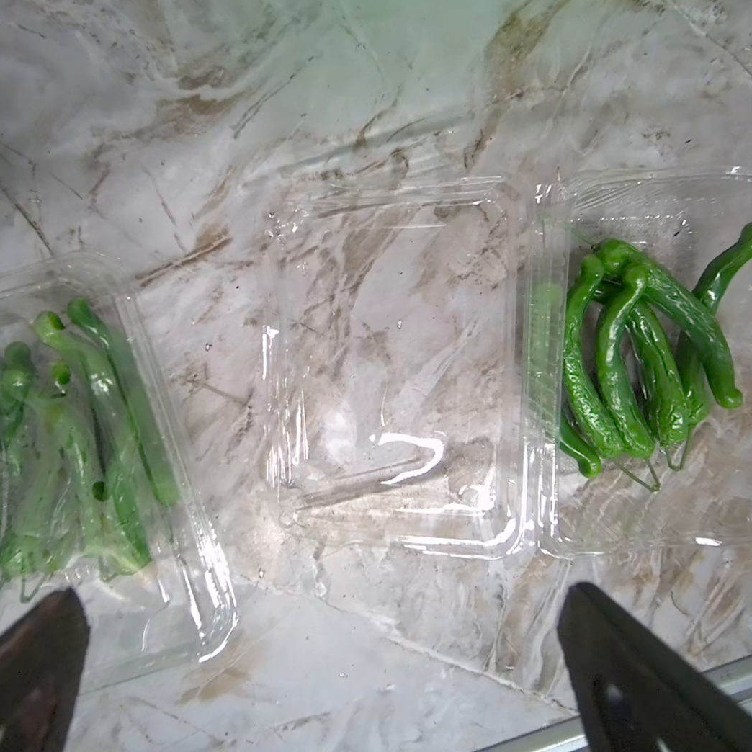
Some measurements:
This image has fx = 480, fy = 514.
the container at pixel (681, 213) forward distance from tips along the approach axis	20.6 cm
Up or down in image to aim the jaws at the container at pixel (681, 213)	up
the container at pixel (681, 213) left-right relation to gripper	right
